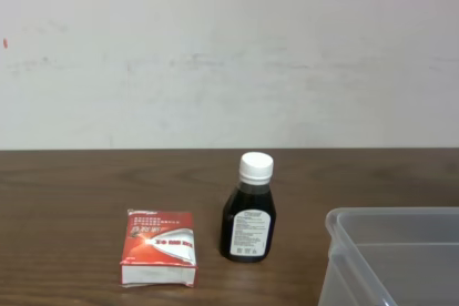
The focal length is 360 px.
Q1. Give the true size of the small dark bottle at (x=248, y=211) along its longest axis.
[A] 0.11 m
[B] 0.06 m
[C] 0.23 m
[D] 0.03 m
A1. A

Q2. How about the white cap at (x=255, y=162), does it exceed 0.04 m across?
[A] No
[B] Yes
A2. A

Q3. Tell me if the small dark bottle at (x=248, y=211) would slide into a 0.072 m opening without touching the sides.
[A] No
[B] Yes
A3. B

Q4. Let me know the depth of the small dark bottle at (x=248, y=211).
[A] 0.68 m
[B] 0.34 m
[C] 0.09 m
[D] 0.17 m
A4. B

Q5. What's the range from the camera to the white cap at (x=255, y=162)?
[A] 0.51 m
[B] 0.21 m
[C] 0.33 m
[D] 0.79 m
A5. C

